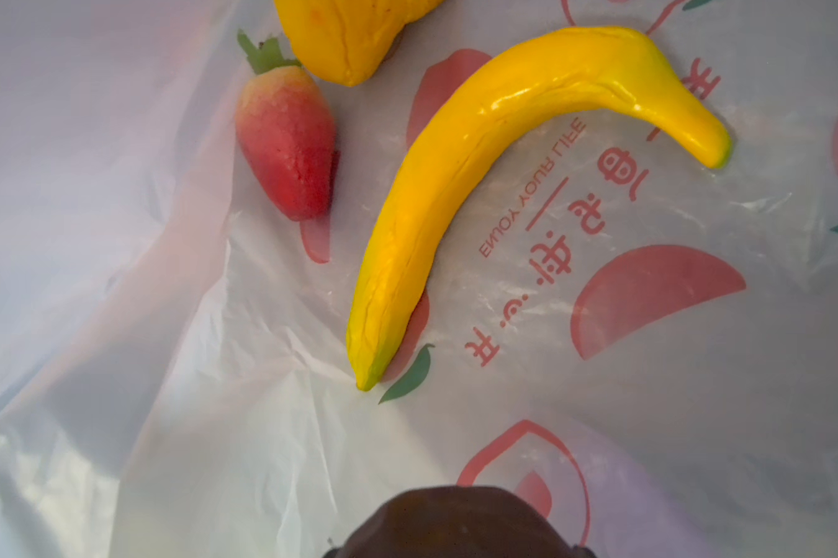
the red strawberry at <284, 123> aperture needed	0.05 meters.
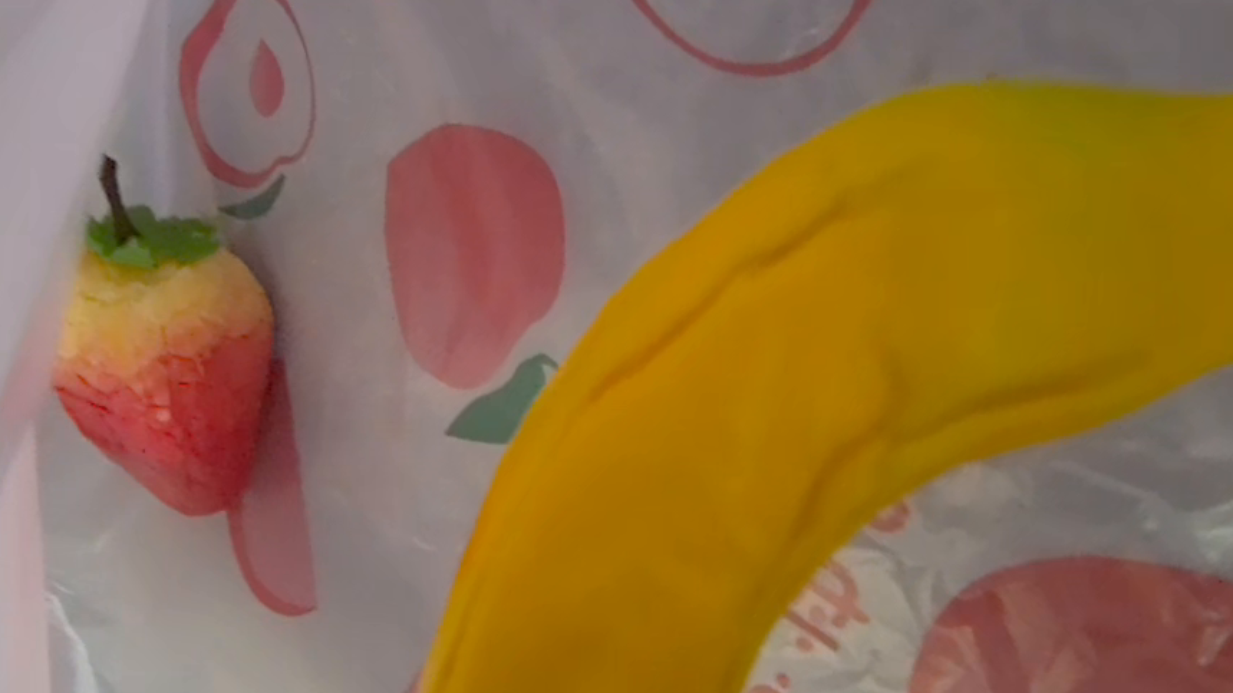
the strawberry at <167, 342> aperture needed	0.04 meters.
